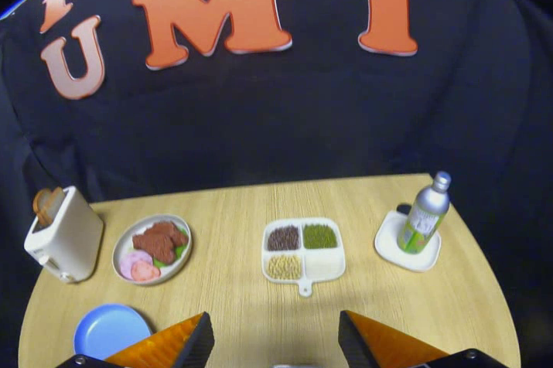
For the blue plate at column 112, row 328 versus the white dish at column 322, row 260 in the camera frame, the vertical direction is down.
To reach the white dish at column 322, row 260, the blue plate at column 112, row 328 would have to move horizontally in the image, toward the right.
